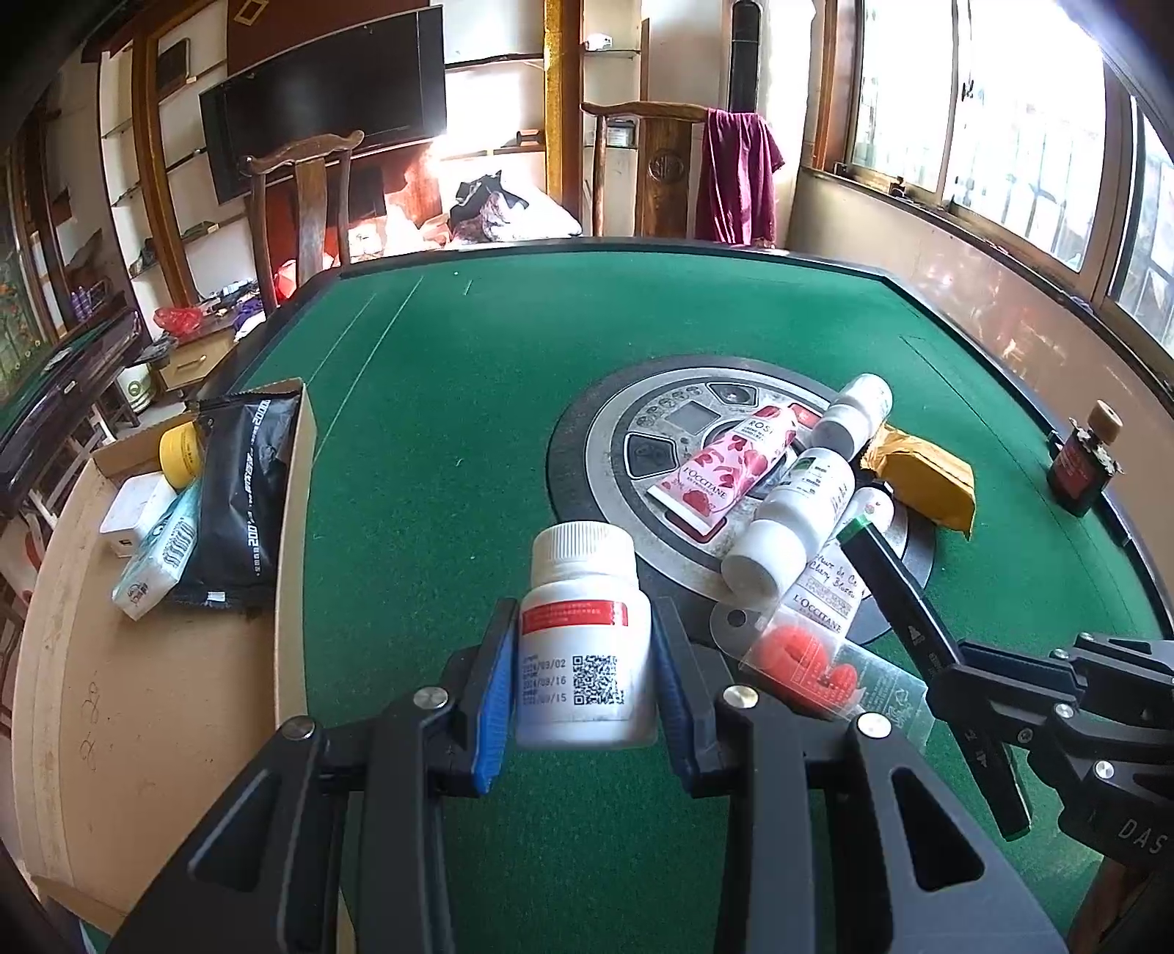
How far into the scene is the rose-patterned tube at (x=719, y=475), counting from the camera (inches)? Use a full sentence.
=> From the viewpoint of this photo, the rose-patterned tube at (x=719, y=475) is 8.3 in away.
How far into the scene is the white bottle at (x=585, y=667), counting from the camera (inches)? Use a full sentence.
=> From the viewpoint of this photo, the white bottle at (x=585, y=667) is 3.6 in away.
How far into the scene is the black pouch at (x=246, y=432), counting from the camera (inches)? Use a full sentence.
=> From the viewpoint of this photo, the black pouch at (x=246, y=432) is 7.1 in away.
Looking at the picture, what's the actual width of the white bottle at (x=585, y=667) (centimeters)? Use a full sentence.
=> The width across the white bottle at (x=585, y=667) works out to 3.0 cm.
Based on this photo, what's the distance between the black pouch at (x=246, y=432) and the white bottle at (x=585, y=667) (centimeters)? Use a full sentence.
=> The segment joining the black pouch at (x=246, y=432) and the white bottle at (x=585, y=667) has a length of 20.6 cm.
